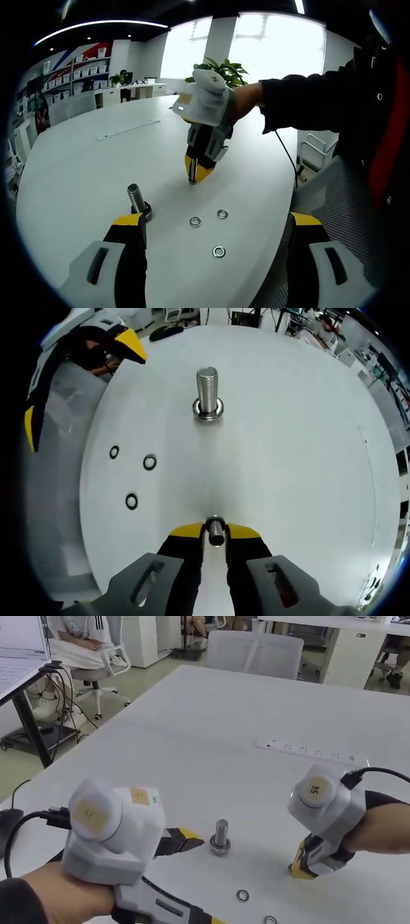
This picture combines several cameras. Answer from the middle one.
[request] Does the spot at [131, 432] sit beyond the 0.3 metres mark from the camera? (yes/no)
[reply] no
